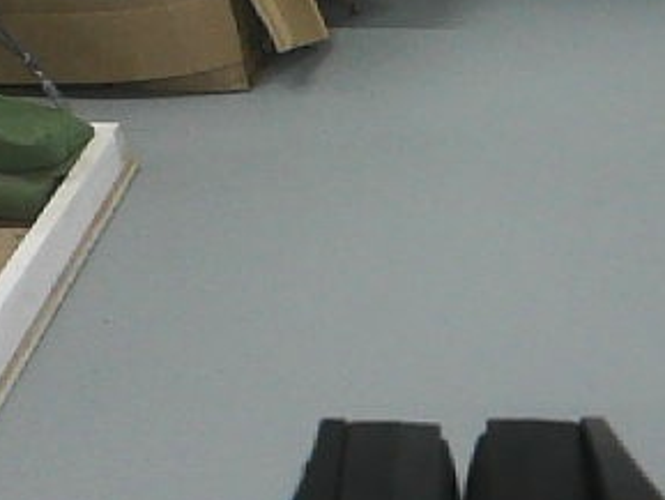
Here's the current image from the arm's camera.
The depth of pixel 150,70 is 2.27 metres.
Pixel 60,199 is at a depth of 1.81 metres.
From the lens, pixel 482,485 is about 0.13 metres away.
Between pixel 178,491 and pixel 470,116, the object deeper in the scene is pixel 470,116.
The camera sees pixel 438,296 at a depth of 1.67 metres.
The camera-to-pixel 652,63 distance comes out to 2.28 metres.
